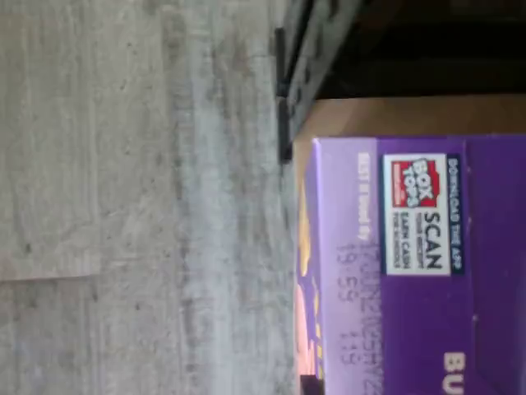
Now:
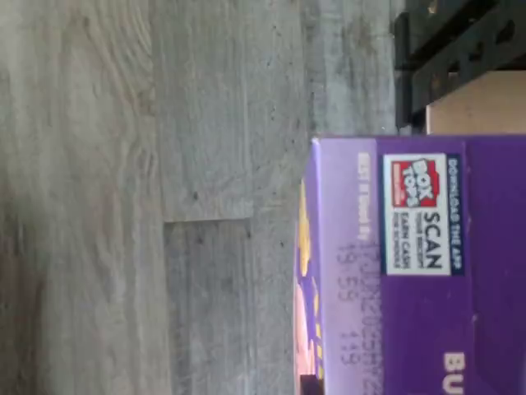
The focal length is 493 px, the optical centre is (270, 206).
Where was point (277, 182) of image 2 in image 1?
[132, 230]
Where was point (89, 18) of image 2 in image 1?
out of view
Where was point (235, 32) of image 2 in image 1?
[81, 50]
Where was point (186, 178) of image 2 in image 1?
[17, 227]
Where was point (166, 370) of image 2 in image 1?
out of view
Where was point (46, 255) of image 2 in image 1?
out of view
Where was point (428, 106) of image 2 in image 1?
[294, 140]
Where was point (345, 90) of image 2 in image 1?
[217, 120]
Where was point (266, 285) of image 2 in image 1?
[117, 359]
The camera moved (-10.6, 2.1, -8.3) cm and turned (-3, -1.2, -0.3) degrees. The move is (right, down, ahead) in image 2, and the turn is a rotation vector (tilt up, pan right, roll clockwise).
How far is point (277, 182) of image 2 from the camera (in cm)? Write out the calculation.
In image 1: (132, 230)
Lens distortion: small
Without the rotation = (132, 230) rotated by (3, 1.2, 0.3) degrees = (143, 203)
Disparity in x = 143 - 277 = -134 px
Pixels from centre = 143 - 270 = -127 px
Depth = (focal length * move right - pixels from centre * move ahead) / disparity = (493 * (-10.6) - (-127) * (-8.3)) / (-134) = (-5225.8 - 1054.1) / (-134) = -6279.9 / (-134) = 46.9 cm
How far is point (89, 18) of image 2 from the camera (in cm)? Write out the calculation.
In image 1: out of view, so can't triangulate
Depth ~ 46.5 cm
